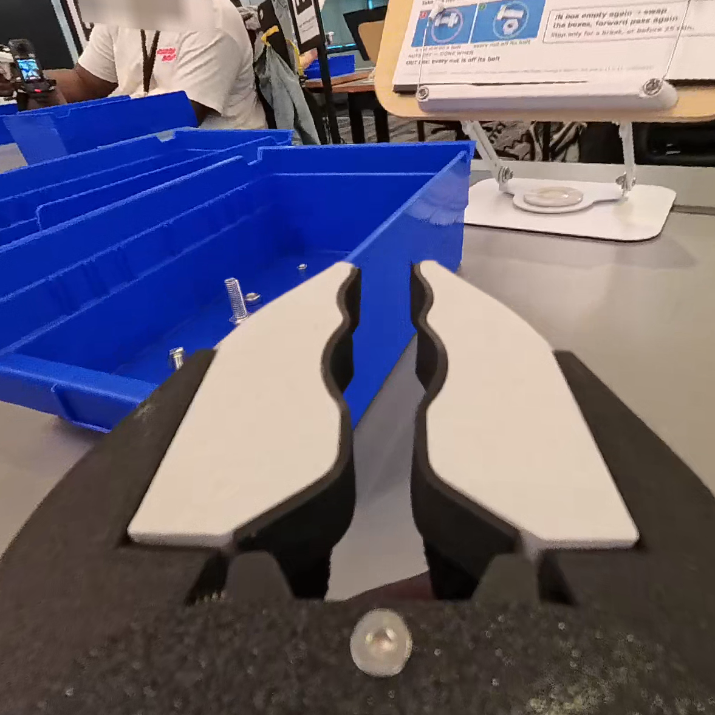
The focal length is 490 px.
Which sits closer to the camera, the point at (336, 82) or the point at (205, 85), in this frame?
point at (205, 85)
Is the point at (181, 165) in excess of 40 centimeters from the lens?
yes
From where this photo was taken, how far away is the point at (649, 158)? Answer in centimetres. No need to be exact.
155
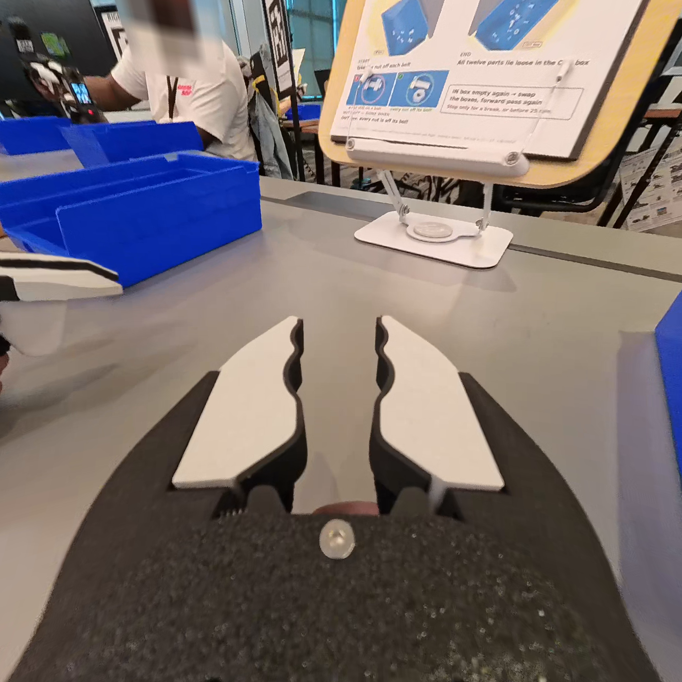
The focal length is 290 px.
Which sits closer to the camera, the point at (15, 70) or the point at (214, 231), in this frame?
point at (214, 231)
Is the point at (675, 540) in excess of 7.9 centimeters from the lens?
yes
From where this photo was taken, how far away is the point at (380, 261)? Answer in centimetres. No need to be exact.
41
